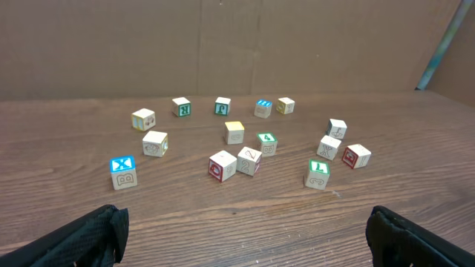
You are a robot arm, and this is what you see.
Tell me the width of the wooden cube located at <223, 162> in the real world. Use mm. 44 millimetres
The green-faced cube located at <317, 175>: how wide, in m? 0.033 metres
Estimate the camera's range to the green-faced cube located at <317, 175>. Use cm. 35.5 centimetres
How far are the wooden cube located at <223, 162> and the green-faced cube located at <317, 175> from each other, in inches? 5.5 inches
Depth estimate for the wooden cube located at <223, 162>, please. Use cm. 35.1 centimetres
